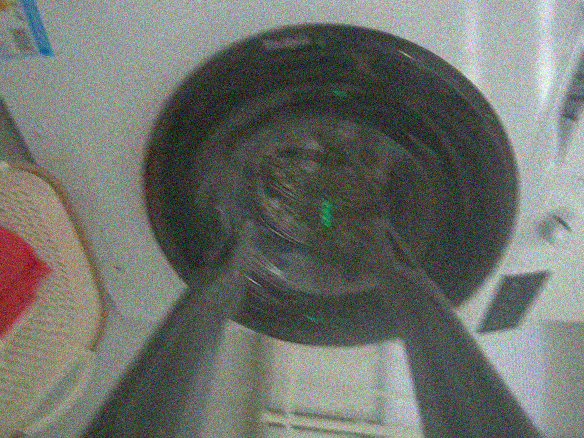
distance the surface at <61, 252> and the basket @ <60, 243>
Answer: 16 millimeters
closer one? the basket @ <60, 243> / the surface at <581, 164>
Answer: the surface at <581, 164>
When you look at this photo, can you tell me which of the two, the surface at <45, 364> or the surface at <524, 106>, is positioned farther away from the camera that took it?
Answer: the surface at <45, 364>
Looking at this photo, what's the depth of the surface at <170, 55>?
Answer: 355 millimeters
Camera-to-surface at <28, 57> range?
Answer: 392 millimeters
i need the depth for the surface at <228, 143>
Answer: 390 millimeters
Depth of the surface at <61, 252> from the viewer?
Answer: 457 millimeters
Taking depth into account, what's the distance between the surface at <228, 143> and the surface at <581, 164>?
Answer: 462 millimeters
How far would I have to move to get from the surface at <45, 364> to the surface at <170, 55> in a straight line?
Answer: 457 millimeters
